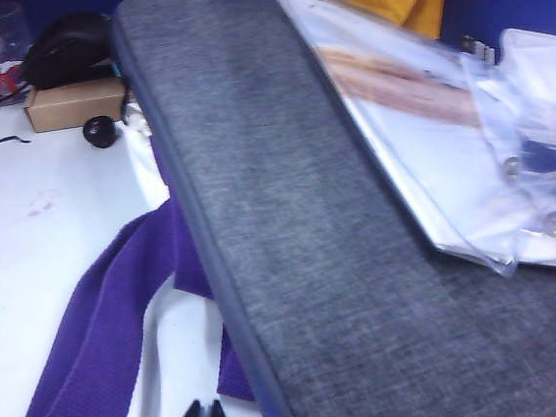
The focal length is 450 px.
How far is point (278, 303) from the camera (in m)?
0.162
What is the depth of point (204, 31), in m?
0.330
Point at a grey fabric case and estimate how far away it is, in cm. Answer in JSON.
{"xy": [320, 247], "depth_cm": 18.2}
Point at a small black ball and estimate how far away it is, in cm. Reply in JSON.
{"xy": [101, 131], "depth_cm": 41.2}
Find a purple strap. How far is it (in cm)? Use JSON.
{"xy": [99, 344], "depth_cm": 19.7}
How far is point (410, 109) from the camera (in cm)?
25.0
